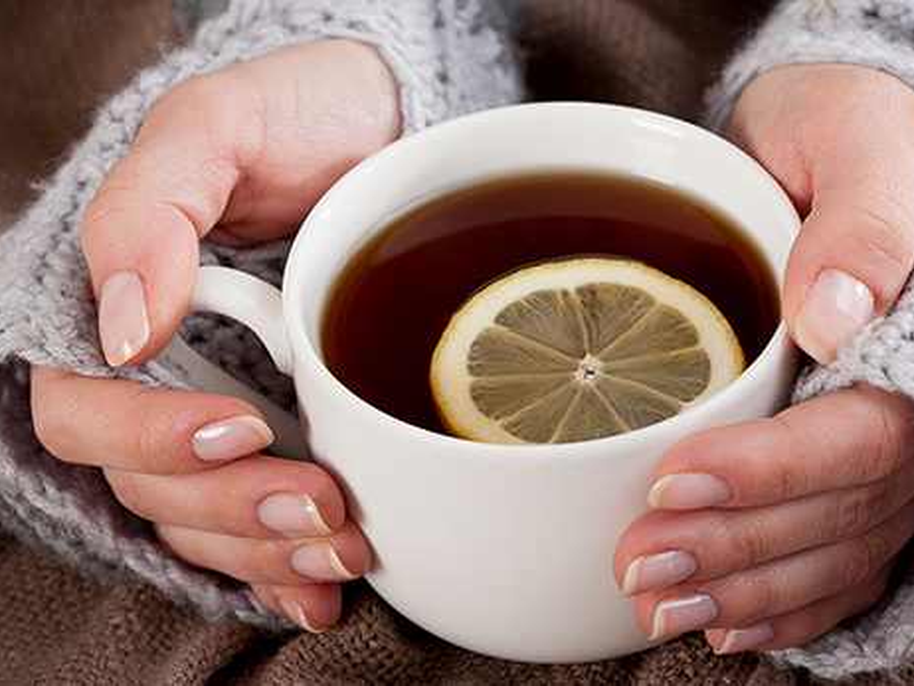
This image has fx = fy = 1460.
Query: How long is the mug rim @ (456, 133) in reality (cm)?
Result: 9.9 cm
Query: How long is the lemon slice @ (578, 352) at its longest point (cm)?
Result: 5.8 cm
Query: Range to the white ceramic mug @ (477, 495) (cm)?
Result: 23.6 cm
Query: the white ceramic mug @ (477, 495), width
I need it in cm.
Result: 10.4 cm
